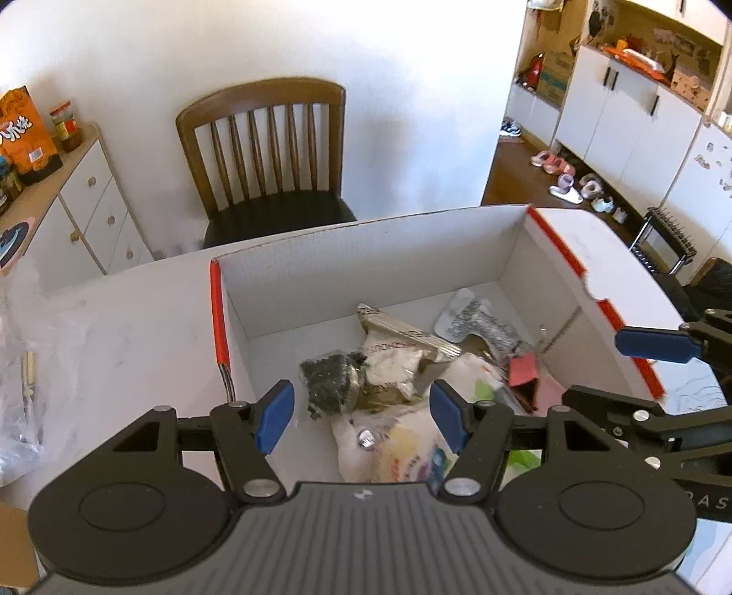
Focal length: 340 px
<question>Give a pixel on a brown wooden chair, and its distance along the optical axis in centimeters.</question>
<answer>(270, 151), 89.7 centimeters</answer>
<question>Can the camera see the white plastic bag right now?</question>
<answer>Yep.</answer>
<question>Where in the image can you see a white cabinet?</question>
<answer>(83, 206)</answer>
